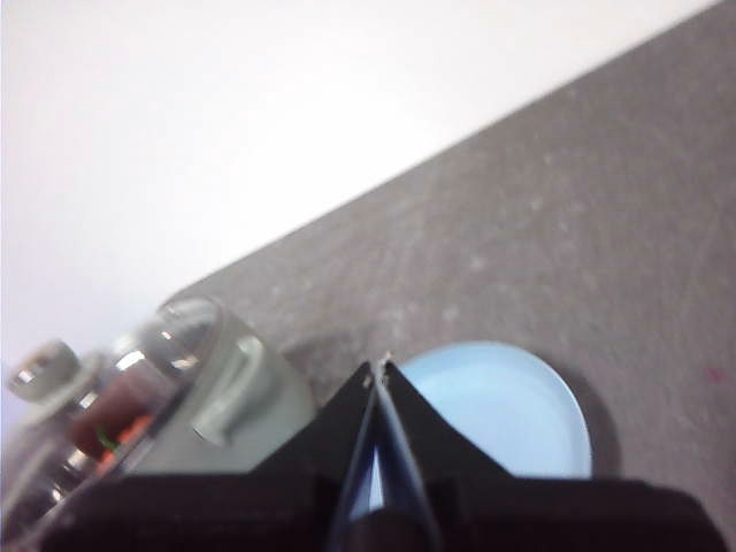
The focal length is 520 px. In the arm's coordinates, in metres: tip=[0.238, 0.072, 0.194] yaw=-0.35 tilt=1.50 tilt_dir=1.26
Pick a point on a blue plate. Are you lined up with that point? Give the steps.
Blue plate: pixel (495, 391)
Spot straight below the gripper: below the image
Offset right in the image ≈ -0.006 m
Offset up in the image ≈ 0.180 m
Image right, in the arm's axes = (cos(yaw), sin(yaw)) = (cos(-0.35), sin(-0.35)) = (0.939, -0.343)
Image up, in the arm's axes = (-sin(yaw), cos(yaw)) = (0.343, 0.939)
Move = offset right × image right + offset up × image up = -0.006 × (0.939, -0.343) + 0.180 × (0.343, 0.939) = (0.056, 0.171) m
Target = tip + move = (0.238, 0.072) + (0.056, 0.171) = (0.294, 0.243) m
Distance to move = √(0.056² + 0.171²) = 0.180 m
Lined up (within 0.02 m)? 0.180 ≥ 0.02, so no
